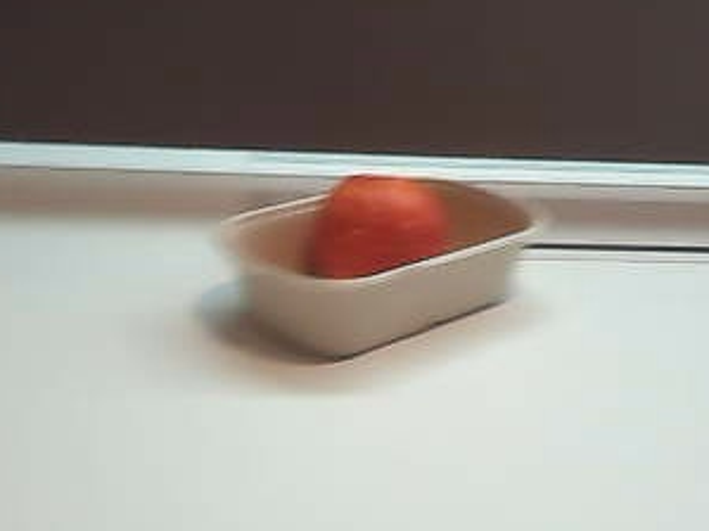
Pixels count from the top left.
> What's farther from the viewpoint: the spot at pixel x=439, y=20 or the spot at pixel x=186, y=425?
spot at pixel x=439, y=20
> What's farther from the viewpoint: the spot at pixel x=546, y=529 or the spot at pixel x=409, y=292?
spot at pixel x=409, y=292
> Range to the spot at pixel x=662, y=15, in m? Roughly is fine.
0.75
